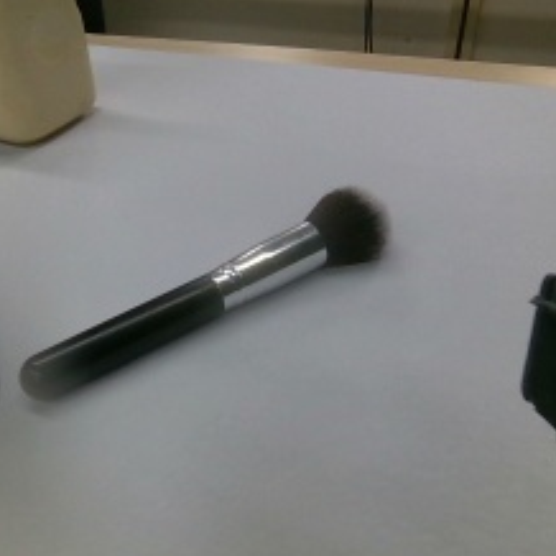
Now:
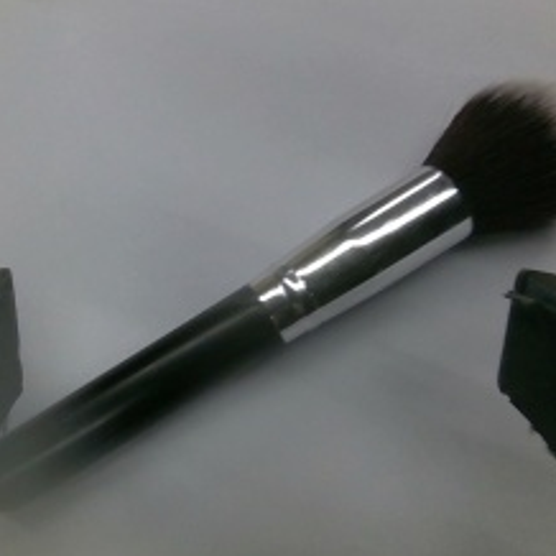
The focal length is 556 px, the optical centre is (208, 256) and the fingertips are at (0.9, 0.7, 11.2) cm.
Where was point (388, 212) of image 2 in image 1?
[284, 239]
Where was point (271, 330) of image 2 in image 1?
[220, 298]
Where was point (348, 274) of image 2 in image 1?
[262, 271]
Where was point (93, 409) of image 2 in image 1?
[99, 339]
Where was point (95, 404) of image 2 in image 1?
[101, 336]
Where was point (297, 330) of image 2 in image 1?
[232, 301]
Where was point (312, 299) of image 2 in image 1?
[243, 282]
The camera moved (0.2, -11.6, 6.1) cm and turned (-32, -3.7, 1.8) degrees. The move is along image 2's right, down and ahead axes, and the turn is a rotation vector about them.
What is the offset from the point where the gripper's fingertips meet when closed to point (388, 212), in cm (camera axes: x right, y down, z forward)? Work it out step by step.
In image 1: (284, 239)
Lens distortion: small
With the camera's turn undone = (284, 239) rotated by (32, 3.7, -1.8) degrees = (335, -122)
Shift in y = -122 − 212 = -334 px
Pixels from centre = -122 − 256 = -378 px
Depth = (focal length × move down − pixels from centre × move ahead) ÷ shift = (556 × (-11.6) − (-378) × 6.1) ÷ (-334) = (-6449.6 − (-2305.8)) ÷ (-334) = -4143.8 ÷ (-334) = 12.4 cm
Right of the camera = (x − centre x) × depth ÷ focal length = (388 − 208) × 12.4 ÷ 556 = 4.0 cm
Down from the camera = (y − centre y) × depth ÷ focal length = (212 − 256) × 12.4 ÷ 556 = -1.0 cm
Offset = (right, down, depth) − fingertips = (4.0, -1.0, 12.4) − (0.9, 0.7, 11.2) = (3.1, -1.7, 1.2) cm
Between the fingers? no
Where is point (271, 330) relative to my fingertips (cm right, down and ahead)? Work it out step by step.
In image 1: (220, 298)
Lens distortion: small
With the camera's turn undone = (220, 298) rotated by (32, 3.7, -1.8) degrees = (257, -37)
Shift in y = -37 − 330 = -367 px
Pixels from centre = -37 − 256 = -293 px
Depth = (focal length × move down − pixels from centre × move ahead) ÷ shift = (556 × (-11.6) − (-293) × 6.1) ÷ (-367) = (-6449.6 − (-1787.3)) ÷ (-367) = -4662.3 ÷ (-367) = 12.7 cm
Right of the camera = (x − centre x) × depth ÷ focal length = (271 − 208) × 12.7 ÷ 556 = 1.4 cm
Down from the camera = (y − centre y) × depth ÷ focal length = (330 − 256) × 12.7 ÷ 556 = 1.7 cm
Offset = (right, down, depth) − fingertips = (1.4, 1.7, 12.7) − (0.9, 0.7, 11.2) = (0.5, 1.0, 1.5) cm
Between the fingers? maybe
